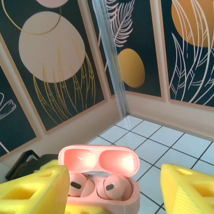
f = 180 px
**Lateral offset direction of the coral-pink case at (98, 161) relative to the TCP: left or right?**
left

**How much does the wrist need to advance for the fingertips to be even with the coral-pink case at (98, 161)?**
2.9 centimetres

